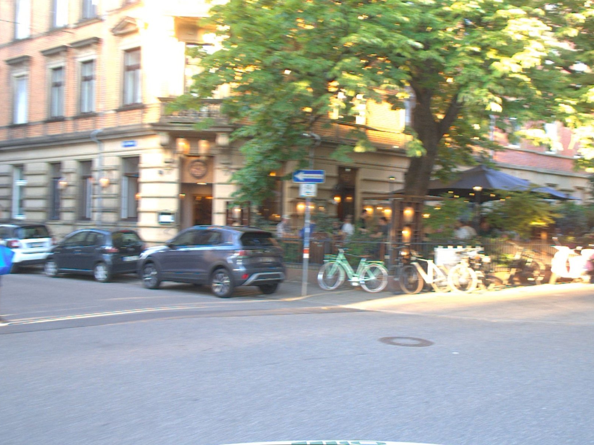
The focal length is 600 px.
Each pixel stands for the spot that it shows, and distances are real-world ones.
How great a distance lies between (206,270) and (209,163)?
24.0 feet

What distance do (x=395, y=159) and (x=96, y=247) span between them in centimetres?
1281

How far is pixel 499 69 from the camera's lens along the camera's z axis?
10577 mm

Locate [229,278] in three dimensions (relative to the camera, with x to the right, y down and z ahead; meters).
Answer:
(-1.52, 1.21, 13.59)

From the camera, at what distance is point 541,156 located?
30.2 m

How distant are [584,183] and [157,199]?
930 inches

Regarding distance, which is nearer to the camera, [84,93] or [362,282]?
[362,282]

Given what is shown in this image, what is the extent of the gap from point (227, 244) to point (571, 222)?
46.5 feet

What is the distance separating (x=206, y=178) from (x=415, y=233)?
8.08 m

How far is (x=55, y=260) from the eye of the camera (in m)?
18.3

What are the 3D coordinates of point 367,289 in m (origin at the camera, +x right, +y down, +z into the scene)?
(1.77, 1.60, 15.08)

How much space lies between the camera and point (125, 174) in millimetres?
21770

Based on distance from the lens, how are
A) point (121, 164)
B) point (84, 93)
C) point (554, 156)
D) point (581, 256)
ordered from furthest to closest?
point (554, 156)
point (84, 93)
point (121, 164)
point (581, 256)

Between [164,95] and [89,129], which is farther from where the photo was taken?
[89,129]

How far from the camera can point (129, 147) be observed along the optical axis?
21349 mm

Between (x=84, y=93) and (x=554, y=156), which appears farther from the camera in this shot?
(x=554, y=156)

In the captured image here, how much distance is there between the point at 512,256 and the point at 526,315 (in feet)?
18.2

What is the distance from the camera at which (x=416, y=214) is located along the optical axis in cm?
1583

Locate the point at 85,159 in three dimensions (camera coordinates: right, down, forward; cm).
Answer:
(-807, -230, 2305)

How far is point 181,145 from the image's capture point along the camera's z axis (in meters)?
19.5

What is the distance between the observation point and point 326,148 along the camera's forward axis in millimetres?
22596

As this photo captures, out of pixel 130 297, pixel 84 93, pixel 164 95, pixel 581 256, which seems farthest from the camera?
pixel 84 93

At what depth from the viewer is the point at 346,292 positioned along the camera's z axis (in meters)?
14.9
